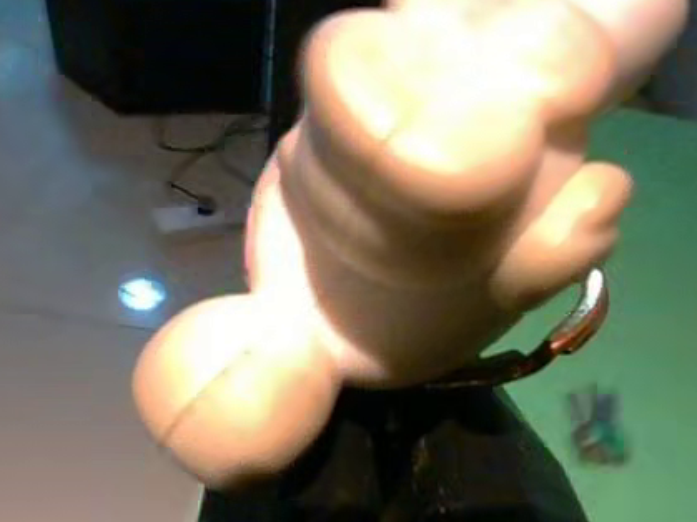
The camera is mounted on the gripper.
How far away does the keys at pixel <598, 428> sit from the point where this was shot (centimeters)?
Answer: 31.9cm
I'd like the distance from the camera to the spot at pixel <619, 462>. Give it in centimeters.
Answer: 30.4cm
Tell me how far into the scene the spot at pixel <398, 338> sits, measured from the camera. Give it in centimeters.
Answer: 6.5cm
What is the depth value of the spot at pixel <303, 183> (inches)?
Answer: 2.5in
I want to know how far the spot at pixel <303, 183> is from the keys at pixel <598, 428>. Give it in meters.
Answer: 0.296m
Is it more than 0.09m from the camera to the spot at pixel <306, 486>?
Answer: no
